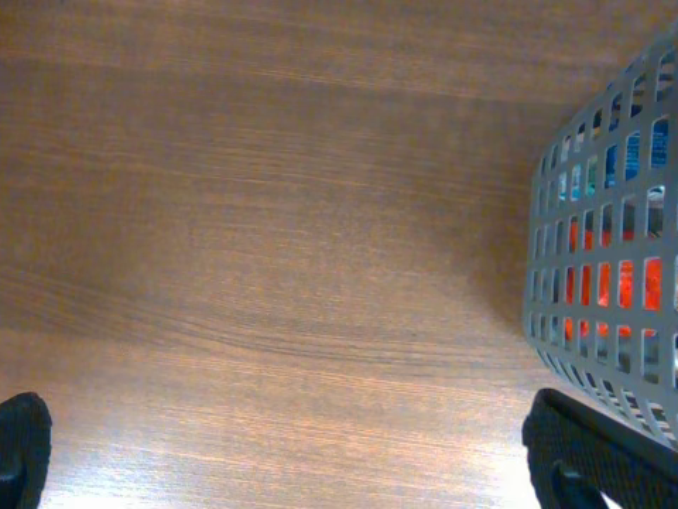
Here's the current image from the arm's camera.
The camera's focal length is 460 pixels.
how to center the jaws on the laundry basket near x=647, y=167? left or right, up or down, how much -> I'd say 16.8 cm to the right and 1.3 cm up.
Robot self-check: advance 8 cm in gripper direction; still short of the laundry basket? -> Yes.
